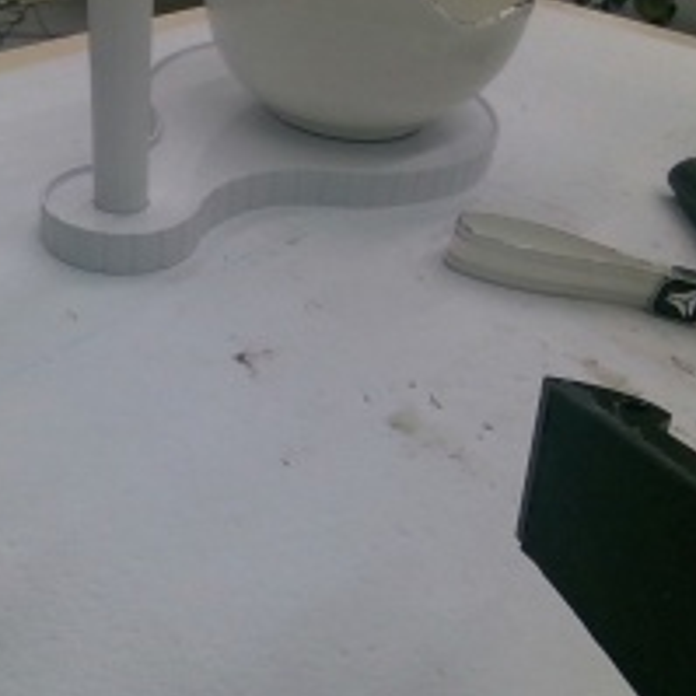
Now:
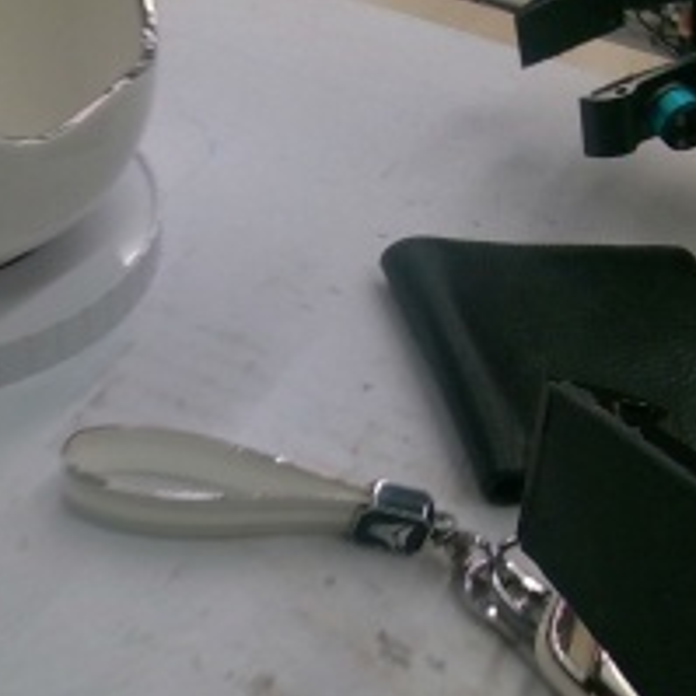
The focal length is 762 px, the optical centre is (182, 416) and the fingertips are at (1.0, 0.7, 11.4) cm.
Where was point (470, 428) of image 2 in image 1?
out of view
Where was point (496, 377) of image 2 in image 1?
out of view
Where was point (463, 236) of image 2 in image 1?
out of view
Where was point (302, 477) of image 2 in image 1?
[620, 258]
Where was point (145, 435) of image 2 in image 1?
[511, 222]
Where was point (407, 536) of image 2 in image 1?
[695, 306]
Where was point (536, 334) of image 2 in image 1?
out of view
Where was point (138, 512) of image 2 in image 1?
[501, 262]
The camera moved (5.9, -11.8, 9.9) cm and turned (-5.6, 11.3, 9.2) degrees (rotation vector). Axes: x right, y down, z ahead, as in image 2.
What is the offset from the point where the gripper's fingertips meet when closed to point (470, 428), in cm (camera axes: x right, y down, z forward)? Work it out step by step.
Match in image 1: out of view, so can't triangulate
Depth ≈ 20.6 cm
Right of the camera = (x - centre x) * depth / focal length = (470 - 182) * 20.6 / 762 = 7.8 cm
Down from the camera = (y - centre y) * depth / focal length = (428 - 416) * 20.6 / 762 = 0.3 cm
From the fingertips = (right, down, depth) - fingertips = (7.8, 0.3, 20.6) - (1.0, 0.7, 11.4) = (6.8, -0.4, 9.2) cm
Between the fingers? no
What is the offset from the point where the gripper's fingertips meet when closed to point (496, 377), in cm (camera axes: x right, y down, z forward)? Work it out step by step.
Match in image 1: out of view, so can't triangulate
Depth ≈ 21.1 cm
Right of the camera = (x - centre x) * depth / focal length = (496 - 182) * 21.1 / 762 = 8.7 cm
Down from the camera = (y - centre y) * depth / focal length = (377 - 416) * 21.1 / 762 = -1.1 cm
From the fingertips = (right, down, depth) - fingertips = (8.7, -1.1, 21.1) - (1.0, 0.7, 11.4) = (7.7, -1.8, 9.7) cm
Between the fingers? no
